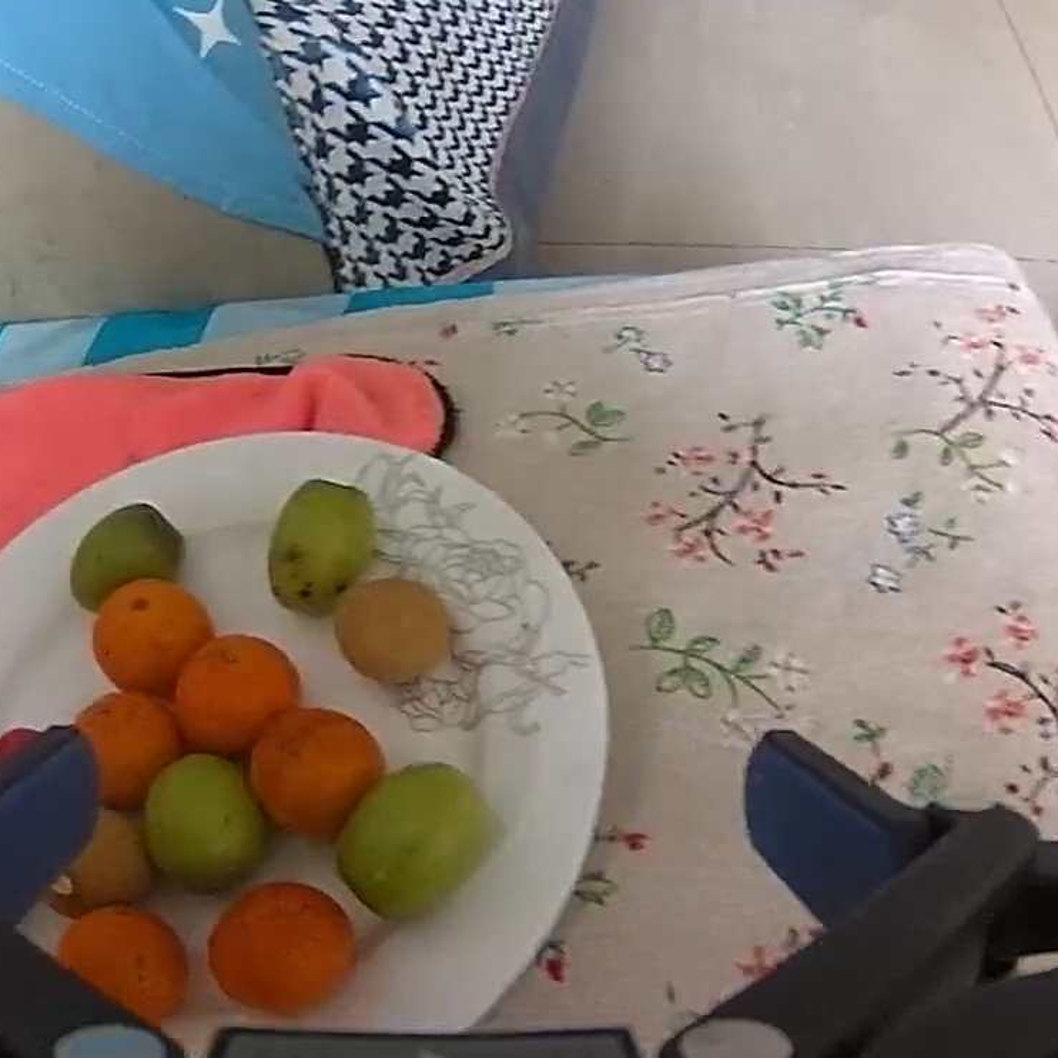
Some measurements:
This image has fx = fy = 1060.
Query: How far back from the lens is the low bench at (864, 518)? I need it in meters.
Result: 0.283 meters
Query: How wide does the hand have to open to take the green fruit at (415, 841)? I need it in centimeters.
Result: 3.7 centimeters
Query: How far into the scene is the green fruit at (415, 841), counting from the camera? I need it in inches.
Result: 8.6 inches
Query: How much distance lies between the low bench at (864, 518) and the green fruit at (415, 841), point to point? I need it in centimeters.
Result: 15.7 centimeters
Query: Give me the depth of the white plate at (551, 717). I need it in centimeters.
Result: 25.1 centimeters
